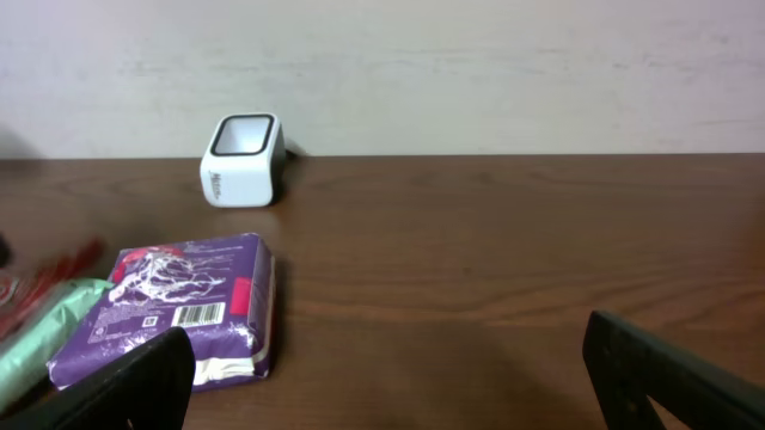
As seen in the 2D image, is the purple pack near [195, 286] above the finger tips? Yes
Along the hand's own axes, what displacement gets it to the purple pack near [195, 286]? Left 5.3 inches, down 3.7 inches, forward 6.3 inches
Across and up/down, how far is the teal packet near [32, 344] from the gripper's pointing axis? Left 9.7 inches, down 5.0 inches
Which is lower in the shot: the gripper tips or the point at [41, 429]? The point at [41, 429]
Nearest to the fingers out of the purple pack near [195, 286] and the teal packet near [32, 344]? The purple pack
